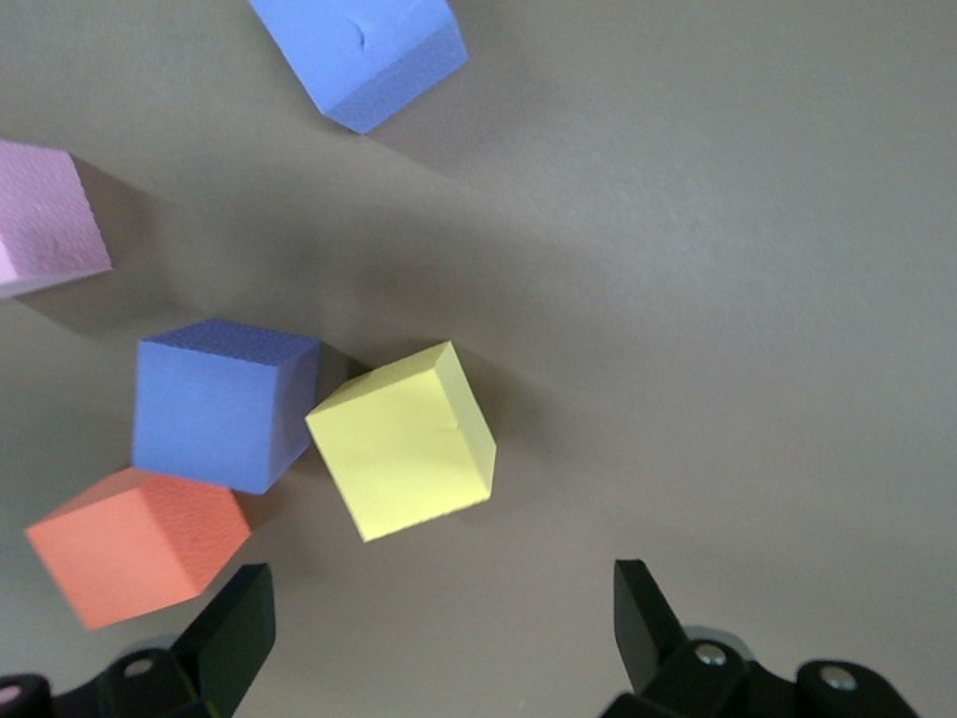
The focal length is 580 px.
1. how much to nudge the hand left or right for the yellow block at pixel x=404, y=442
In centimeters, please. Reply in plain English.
Relative to the jaws, the side-to-side position of the yellow block at pixel x=404, y=442 is 2 cm left.
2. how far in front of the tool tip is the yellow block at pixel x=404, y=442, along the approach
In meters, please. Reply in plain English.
The gripper's remaining advance to be level with the yellow block at pixel x=404, y=442 is 0.08 m.
